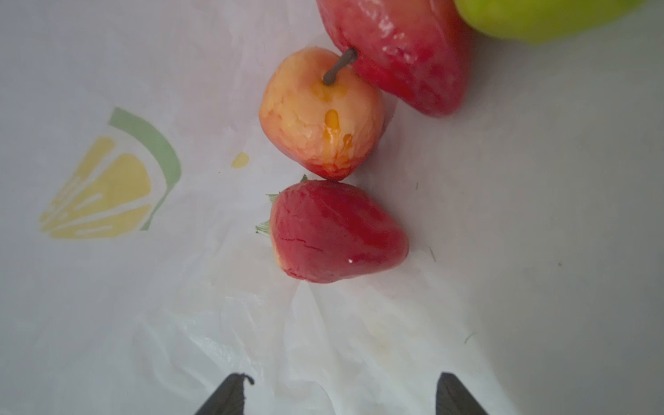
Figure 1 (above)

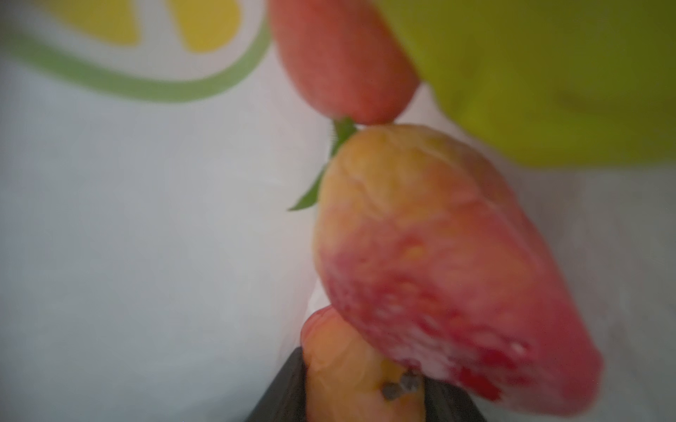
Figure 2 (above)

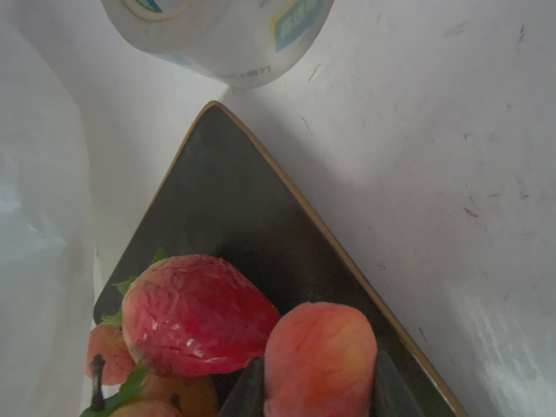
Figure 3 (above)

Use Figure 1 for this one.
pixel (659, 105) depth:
6.9 centimetres
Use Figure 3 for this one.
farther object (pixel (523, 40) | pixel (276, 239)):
pixel (276, 239)
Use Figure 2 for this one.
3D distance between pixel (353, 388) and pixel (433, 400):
2.6 centimetres
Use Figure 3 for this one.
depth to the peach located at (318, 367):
7.4 centimetres
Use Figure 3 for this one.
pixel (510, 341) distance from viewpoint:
9.0 centimetres
